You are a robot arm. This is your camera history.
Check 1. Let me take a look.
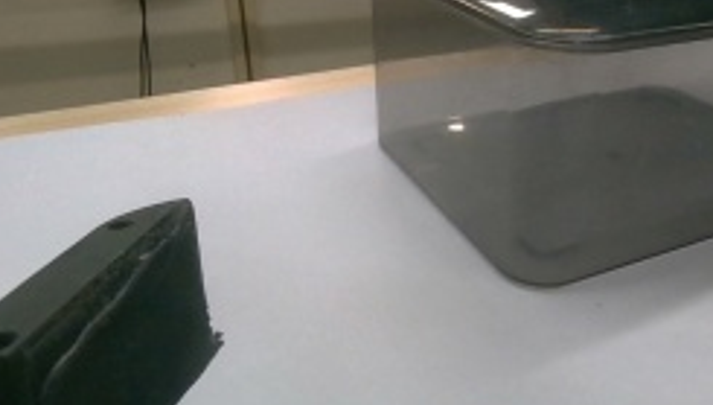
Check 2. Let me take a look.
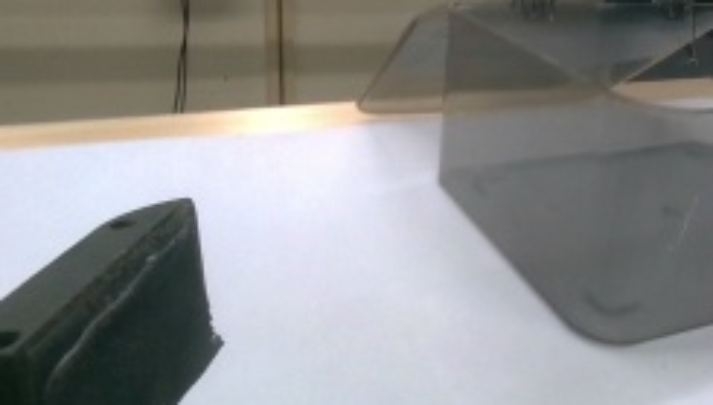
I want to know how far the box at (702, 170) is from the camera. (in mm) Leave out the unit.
196
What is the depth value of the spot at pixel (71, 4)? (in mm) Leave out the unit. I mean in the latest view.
1308
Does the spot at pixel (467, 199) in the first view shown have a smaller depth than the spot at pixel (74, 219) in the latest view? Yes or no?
yes
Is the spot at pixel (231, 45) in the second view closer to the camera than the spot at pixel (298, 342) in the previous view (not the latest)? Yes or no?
no
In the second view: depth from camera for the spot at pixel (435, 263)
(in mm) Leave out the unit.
276
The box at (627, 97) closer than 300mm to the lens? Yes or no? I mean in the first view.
yes
